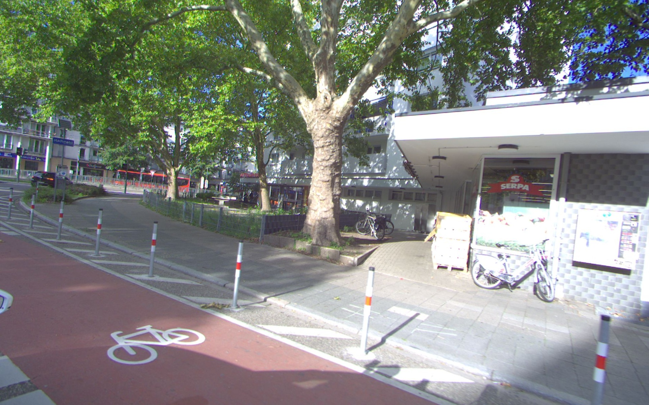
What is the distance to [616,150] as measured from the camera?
6380mm

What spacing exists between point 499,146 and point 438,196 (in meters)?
14.3

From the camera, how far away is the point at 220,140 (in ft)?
63.6

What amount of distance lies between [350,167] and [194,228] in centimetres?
1703

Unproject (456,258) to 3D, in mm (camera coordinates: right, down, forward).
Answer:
(3299, 1143, 8419)

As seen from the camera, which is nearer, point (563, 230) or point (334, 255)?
point (563, 230)

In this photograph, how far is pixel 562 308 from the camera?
6.27 metres

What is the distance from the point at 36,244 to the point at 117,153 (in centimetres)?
6921

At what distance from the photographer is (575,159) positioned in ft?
23.0

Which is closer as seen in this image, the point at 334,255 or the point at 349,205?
the point at 334,255

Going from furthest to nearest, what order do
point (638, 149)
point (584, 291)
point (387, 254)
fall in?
point (387, 254)
point (584, 291)
point (638, 149)

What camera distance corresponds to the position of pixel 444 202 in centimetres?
2046

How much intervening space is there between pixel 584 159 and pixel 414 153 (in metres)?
3.62

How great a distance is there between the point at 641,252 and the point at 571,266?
1.12 metres

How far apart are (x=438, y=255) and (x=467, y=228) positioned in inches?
38.4

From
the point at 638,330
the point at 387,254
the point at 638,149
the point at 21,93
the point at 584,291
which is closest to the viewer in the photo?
the point at 638,330

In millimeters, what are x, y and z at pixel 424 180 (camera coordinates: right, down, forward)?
(4529, -1410, 15402)

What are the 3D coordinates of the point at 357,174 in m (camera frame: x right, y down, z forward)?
(2.53, -2.89, 27.10)

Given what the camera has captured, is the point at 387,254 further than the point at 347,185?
No

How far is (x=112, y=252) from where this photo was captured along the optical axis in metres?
7.40

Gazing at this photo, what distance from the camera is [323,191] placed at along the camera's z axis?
357 inches

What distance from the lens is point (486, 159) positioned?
26.3 ft

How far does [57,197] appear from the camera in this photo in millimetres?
16024
